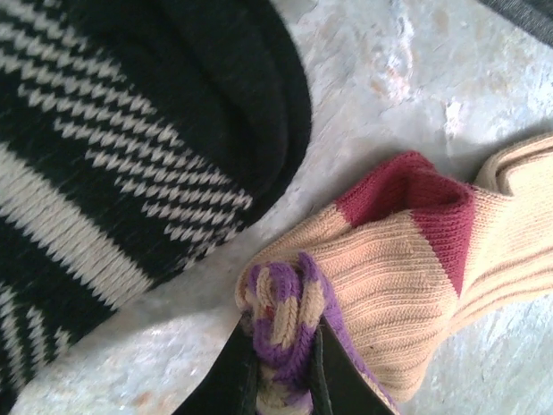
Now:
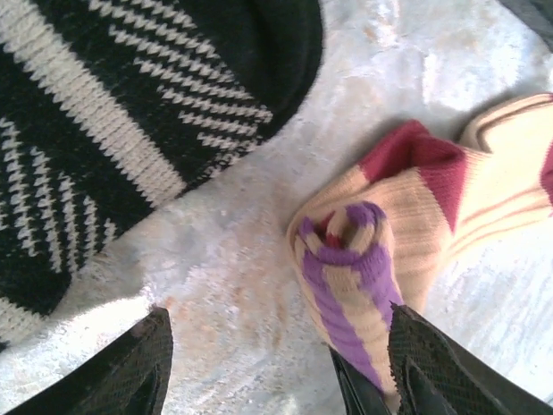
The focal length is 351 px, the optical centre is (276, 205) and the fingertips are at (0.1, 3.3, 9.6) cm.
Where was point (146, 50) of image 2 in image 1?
[98, 142]
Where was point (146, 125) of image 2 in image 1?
[103, 221]
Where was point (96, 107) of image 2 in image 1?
[41, 208]
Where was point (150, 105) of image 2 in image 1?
[107, 199]
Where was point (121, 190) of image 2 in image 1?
[73, 296]
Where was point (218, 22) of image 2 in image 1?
[180, 106]
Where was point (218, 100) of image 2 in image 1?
[188, 187]
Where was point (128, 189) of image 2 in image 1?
[81, 294]
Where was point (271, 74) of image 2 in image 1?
[247, 156]
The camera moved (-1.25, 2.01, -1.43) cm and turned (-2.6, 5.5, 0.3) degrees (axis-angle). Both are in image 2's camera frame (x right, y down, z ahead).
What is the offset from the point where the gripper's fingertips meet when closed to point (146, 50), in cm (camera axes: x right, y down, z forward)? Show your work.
Same point in image 1: (98, 142)
Lens distortion: small
Without the rotation = (98, 142) rotated by (2.6, -5.5, -0.3) degrees = (51, 122)
Disparity in x = 51 − 146 = -95 px
Pixels from centre = 51 − 276 = -225 px
Depth = (focal length × move right − pixels from centre × move ahead) ÷ disparity = (351 × (-1.25) − (-225) × (-1.43)) ÷ (-95) = (-438.75 − 321.75) ÷ (-95) = -760.5 ÷ (-95) = 8.0 cm
Right of the camera = (x − centre x) × depth ÷ focal length = (146 − 276) × 8.0 ÷ 351 = -3.0 cm
Down from the camera = (y − centre y) × depth ÷ focal length = (50 − 205) × 8.0 ÷ 351 = -3.5 cm
Offset = (right, down, depth) − fingertips = (-3.0, -3.5, 8.0) − (0.1, 3.3, 9.6) = (-3.1, -6.8, -1.6) cm
Between the fingers? no
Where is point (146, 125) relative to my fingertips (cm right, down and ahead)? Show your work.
Same point in image 1: (103, 221)
Lens distortion: small
Without the rotation = (103, 221) rotated by (2.6, -5.5, -0.3) degrees = (59, 207)
Disparity in x = 59 − 146 = -87 px
Pixels from centre = 59 − 276 = -217 px
Depth = (focal length × move right − pixels from centre × move ahead) ÷ disparity = (351 × (-1.25) − (-217) × (-1.43)) ÷ (-87) = (-438.75 − 310.31) ÷ (-87) = -749.06 ÷ (-87) = 8.6 cm
Right of the camera = (x − centre x) × depth ÷ focal length = (146 − 276) × 8.6 ÷ 351 = -3.2 cm
Down from the camera = (y − centre y) × depth ÷ focal length = (125 − 205) × 8.6 ÷ 351 = -2.0 cm
Offset = (right, down, depth) − fingertips = (-3.2, -2.0, 8.6) − (0.1, 3.3, 9.6) = (-3.3, -5.3, -1.0) cm
Between the fingers? no
